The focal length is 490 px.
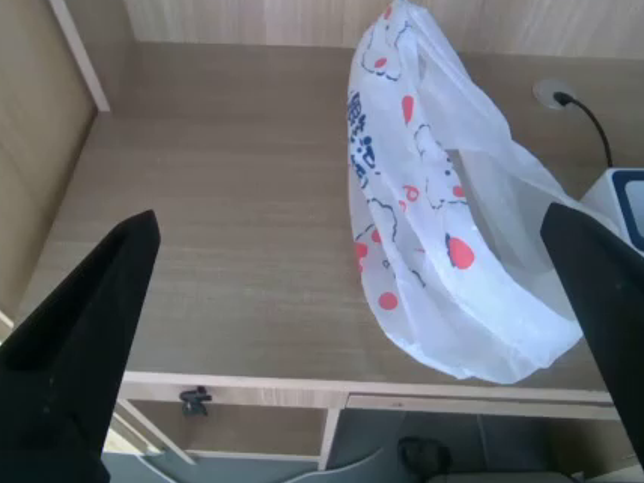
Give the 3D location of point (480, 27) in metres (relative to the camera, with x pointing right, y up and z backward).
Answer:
(0.202, 0.275, -0.657)

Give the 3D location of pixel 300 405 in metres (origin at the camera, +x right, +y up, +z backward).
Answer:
(-0.026, -0.175, -0.535)

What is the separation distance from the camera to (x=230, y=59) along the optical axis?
66.1 centimetres

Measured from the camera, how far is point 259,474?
1.01m

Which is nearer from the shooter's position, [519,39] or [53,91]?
[53,91]

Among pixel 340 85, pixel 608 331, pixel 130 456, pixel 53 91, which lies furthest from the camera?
pixel 130 456

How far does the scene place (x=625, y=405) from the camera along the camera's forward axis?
96 millimetres

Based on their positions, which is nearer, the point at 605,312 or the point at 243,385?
the point at 605,312

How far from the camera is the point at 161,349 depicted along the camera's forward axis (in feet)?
1.42

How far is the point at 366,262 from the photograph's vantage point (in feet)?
1.49

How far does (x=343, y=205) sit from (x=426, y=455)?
73.3cm

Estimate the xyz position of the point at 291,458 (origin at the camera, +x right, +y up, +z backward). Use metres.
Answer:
(-0.063, -0.417, -0.961)

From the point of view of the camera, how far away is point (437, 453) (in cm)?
105.5

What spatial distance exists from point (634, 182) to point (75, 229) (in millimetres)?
549

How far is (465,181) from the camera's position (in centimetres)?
55.6

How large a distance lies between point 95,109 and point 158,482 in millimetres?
763

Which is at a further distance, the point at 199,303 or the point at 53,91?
the point at 53,91

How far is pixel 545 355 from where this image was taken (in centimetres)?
40.4

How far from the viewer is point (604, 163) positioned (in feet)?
1.96

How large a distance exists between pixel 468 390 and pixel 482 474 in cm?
74.1

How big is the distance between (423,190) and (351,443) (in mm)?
801

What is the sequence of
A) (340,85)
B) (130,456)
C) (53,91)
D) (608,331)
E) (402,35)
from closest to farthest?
1. (608,331)
2. (402,35)
3. (53,91)
4. (340,85)
5. (130,456)

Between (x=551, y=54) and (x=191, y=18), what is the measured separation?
481 mm
